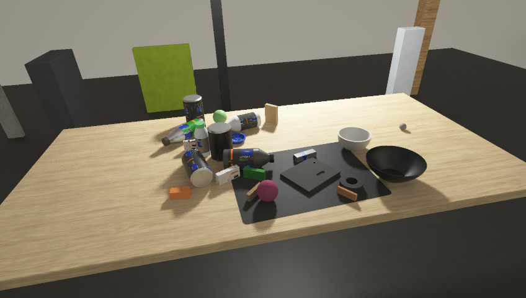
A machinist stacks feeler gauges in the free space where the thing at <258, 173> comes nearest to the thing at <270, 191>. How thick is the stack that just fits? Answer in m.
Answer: 0.051
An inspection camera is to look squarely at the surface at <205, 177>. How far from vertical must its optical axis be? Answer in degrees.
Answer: 90
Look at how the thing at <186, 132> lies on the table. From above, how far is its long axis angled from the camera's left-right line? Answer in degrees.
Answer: 53
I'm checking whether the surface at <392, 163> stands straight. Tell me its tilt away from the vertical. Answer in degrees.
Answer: 49
